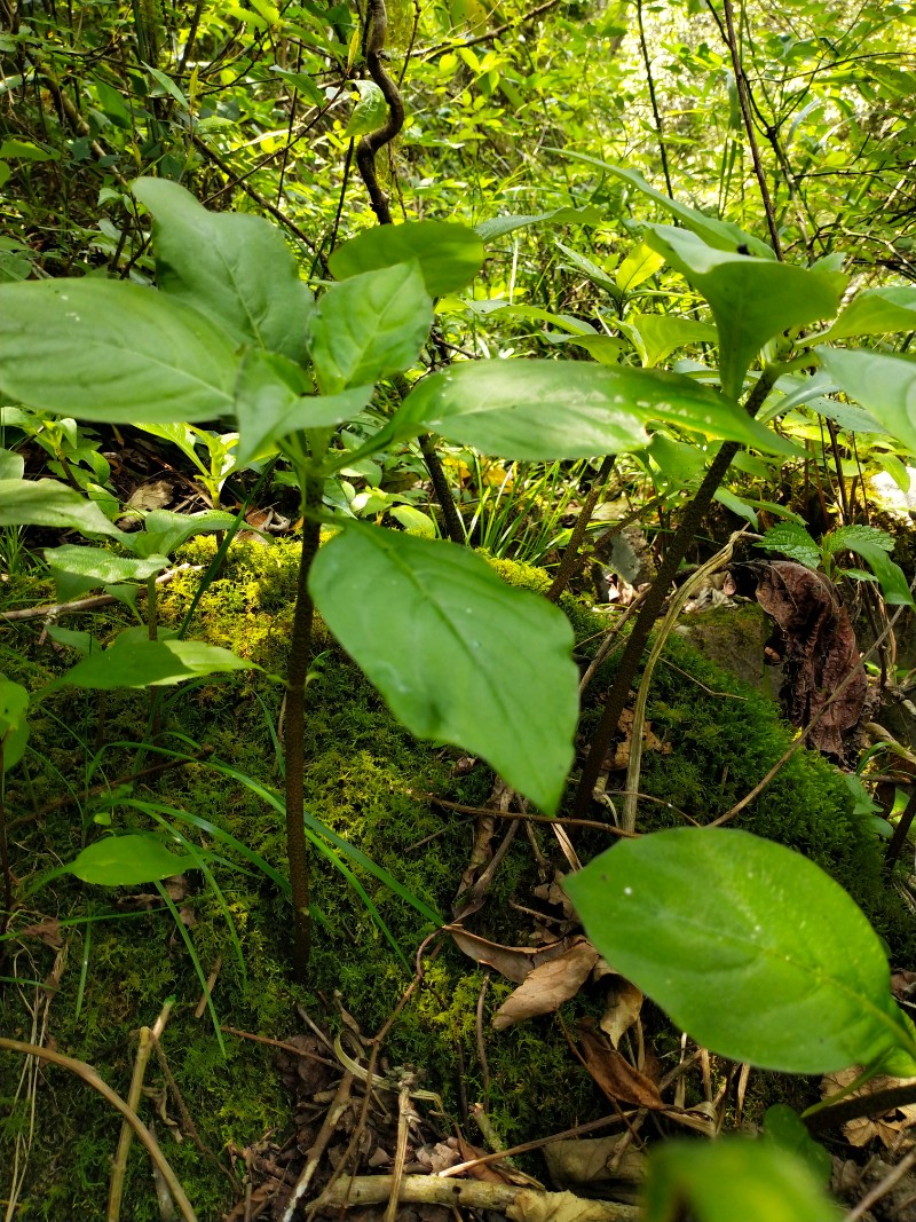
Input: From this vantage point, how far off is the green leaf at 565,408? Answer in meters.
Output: It's 0.250 m away.
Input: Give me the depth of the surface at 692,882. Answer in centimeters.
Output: I'd estimate 26.1 cm.
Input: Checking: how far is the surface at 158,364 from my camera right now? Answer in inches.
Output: Depth: 9.6 in.
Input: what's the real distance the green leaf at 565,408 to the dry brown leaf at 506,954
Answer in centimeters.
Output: They're about 25.5 cm apart.
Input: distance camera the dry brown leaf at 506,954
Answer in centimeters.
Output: The depth is 39.0 cm.
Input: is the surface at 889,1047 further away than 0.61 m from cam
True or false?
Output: False
